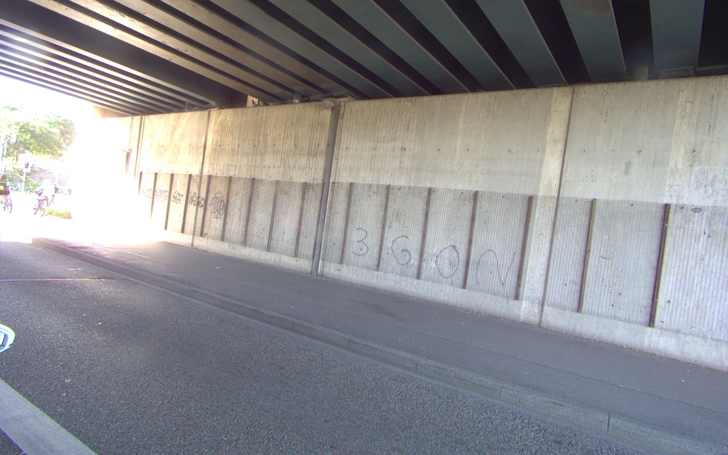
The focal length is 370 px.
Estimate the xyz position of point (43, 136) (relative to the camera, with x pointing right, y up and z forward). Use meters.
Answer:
(-47.50, 14.37, 55.18)

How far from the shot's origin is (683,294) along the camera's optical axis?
6.09 m

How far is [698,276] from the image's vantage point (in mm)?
6010

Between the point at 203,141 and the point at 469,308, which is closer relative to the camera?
the point at 469,308

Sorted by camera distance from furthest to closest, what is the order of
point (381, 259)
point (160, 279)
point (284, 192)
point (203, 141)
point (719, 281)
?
point (203, 141) → point (284, 192) → point (381, 259) → point (160, 279) → point (719, 281)

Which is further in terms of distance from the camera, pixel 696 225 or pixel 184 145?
pixel 184 145

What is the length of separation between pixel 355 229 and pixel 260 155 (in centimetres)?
408

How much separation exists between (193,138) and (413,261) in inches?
366

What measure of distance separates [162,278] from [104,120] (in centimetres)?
1305

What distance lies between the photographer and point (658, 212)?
20.6 ft

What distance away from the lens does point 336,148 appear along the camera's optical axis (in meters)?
9.89

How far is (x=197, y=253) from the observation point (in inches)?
459

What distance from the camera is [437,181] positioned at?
8.35m

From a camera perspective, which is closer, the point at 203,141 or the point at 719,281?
the point at 719,281

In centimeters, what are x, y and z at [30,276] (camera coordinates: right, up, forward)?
(-597, -66, 667)

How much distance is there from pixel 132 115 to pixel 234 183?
9.71 m

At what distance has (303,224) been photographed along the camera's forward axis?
10.2 metres

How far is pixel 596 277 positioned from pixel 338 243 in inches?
225

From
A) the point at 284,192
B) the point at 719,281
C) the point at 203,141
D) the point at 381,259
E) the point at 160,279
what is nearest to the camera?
the point at 719,281

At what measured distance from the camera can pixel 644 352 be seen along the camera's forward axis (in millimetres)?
6261

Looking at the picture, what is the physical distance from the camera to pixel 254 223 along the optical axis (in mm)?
11255

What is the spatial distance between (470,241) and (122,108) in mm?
16218

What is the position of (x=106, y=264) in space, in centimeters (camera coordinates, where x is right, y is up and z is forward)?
(-584, -58, 842)
